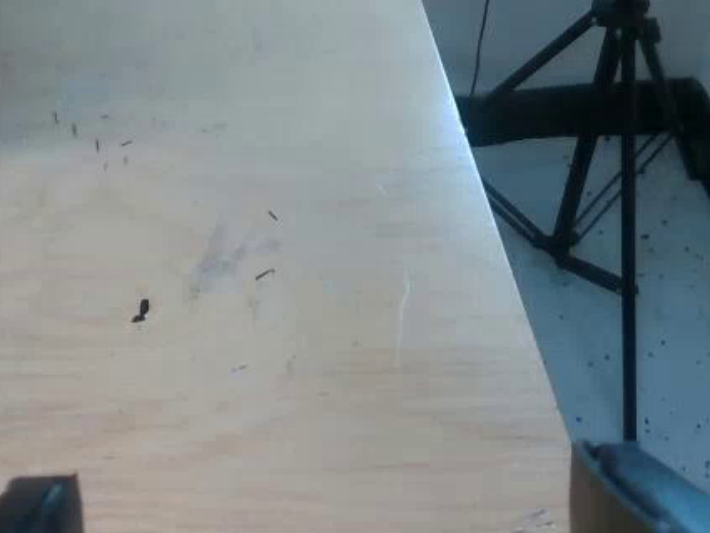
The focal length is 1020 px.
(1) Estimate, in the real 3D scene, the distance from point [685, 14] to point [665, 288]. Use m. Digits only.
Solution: 0.39
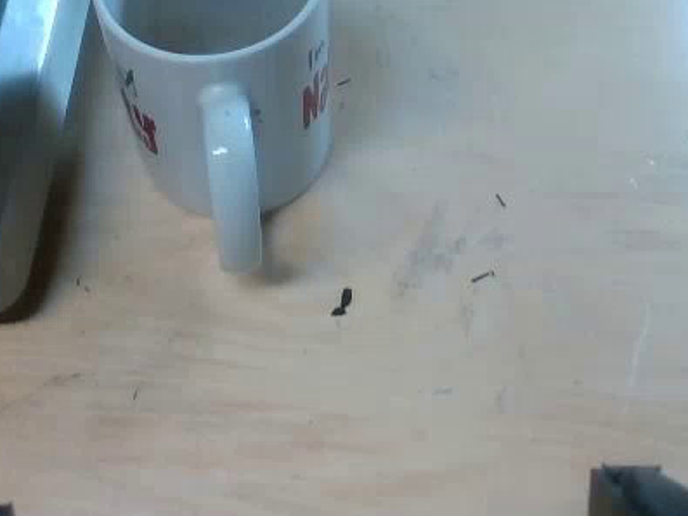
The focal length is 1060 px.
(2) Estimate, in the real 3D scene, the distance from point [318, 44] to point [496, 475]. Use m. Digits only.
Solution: 0.17
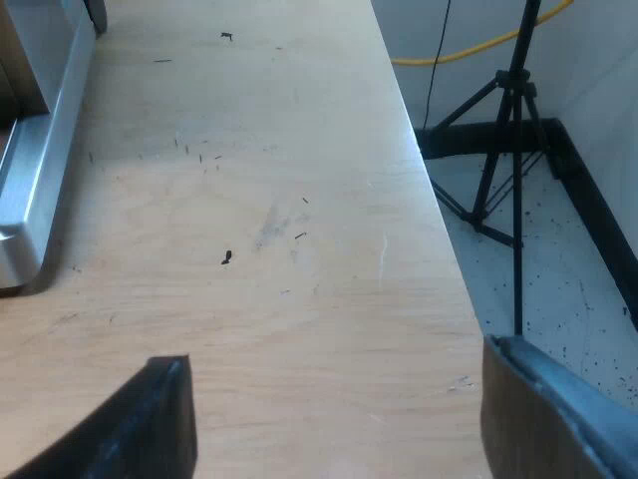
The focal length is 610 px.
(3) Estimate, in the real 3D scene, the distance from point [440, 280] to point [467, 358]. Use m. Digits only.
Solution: 0.06
